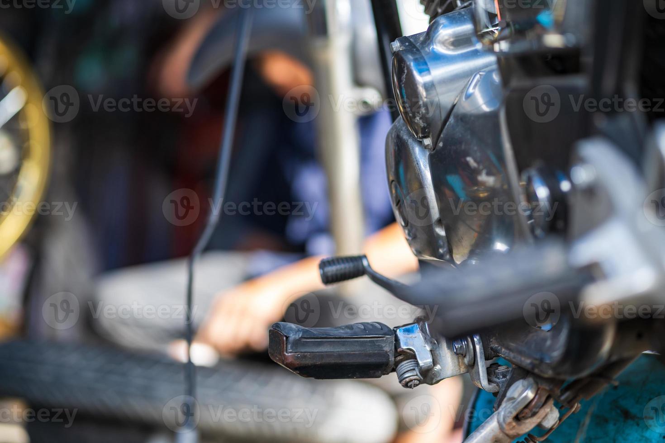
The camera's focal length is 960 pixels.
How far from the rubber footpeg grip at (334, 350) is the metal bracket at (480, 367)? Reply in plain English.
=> Going straight from the metal bracket at (480, 367) to the rubber footpeg grip at (334, 350) covers 4.6 inches.
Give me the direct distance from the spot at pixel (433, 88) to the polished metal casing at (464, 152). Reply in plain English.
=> The straight-line distance between the spot at pixel (433, 88) and the polished metal casing at (464, 152) is 2.2 inches.
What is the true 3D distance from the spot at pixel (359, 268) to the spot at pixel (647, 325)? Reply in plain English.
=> Straight-line distance, the spot at pixel (359, 268) to the spot at pixel (647, 325): 10.1 inches.
